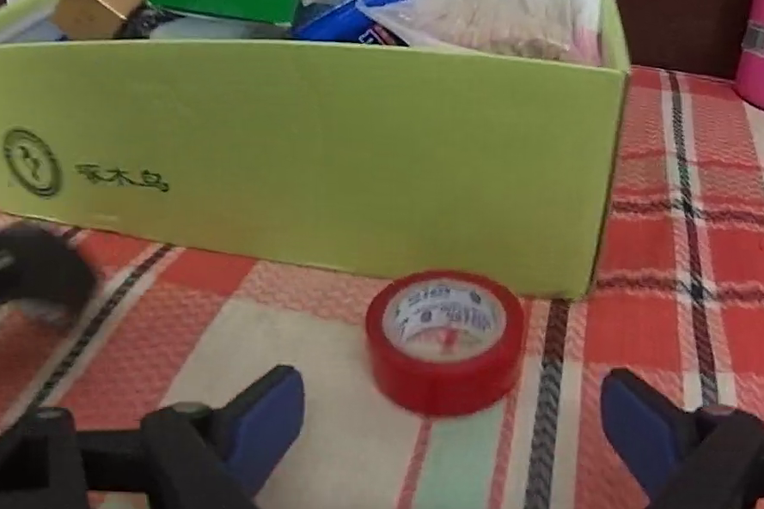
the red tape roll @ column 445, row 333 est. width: 4.3 centimetres.
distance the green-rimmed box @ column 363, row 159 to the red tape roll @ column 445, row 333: 5.9 centimetres.
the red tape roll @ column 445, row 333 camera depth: 19.0 centimetres.
